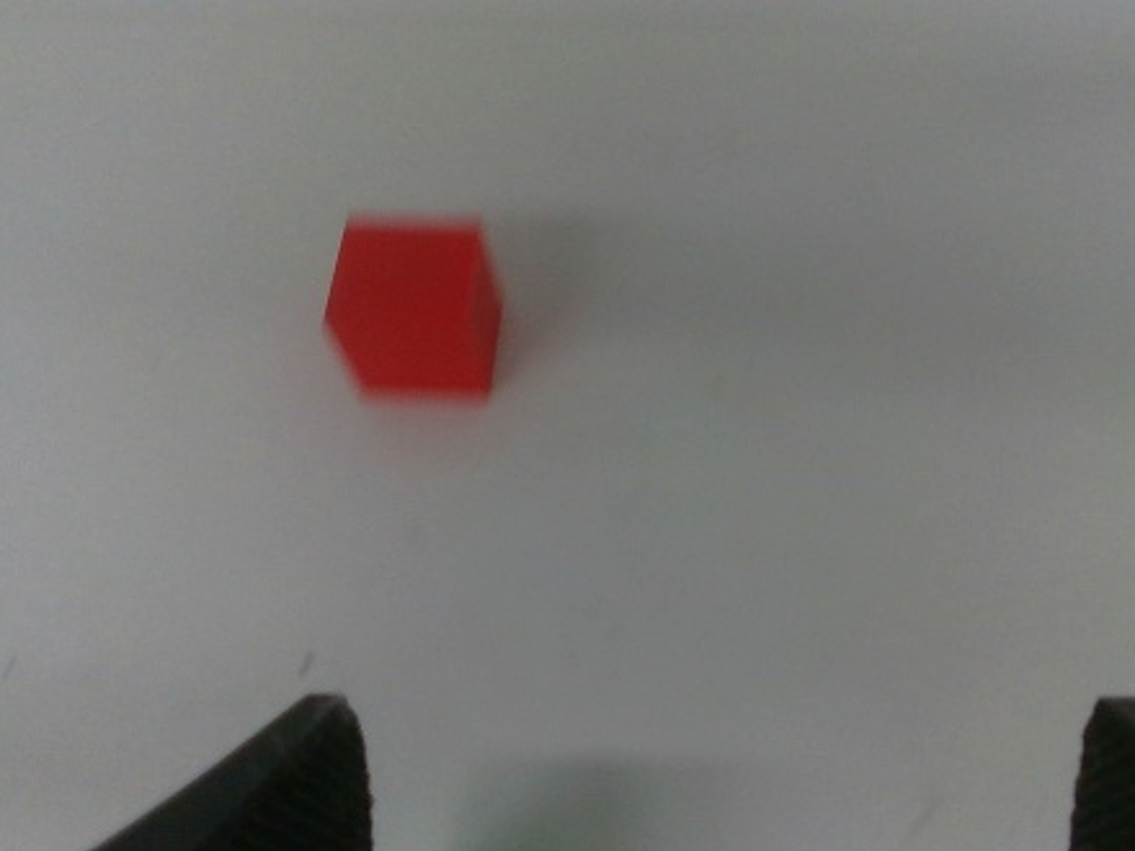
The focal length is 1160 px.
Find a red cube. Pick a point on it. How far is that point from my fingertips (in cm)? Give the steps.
Where the fingertips would meet: at (717, 785), depth ≈ 11.9 cm
Red cube: at (414, 310), depth ≈ 41.7 cm
Ahead = object depth − fingertip depth = 41.7 − 11.9 = 29.8 cm
Right of the fingertips ≈ -9.0 cm
Down from the fingertips ≈ -8.9 cm
Straight-line distance = √(ahead² + right² + down²) = √(29.8² + (-9.0)² + (-8.9)²) = 32.4 cm
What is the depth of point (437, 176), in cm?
51.7
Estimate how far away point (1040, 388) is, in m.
0.443
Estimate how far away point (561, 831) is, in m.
0.372
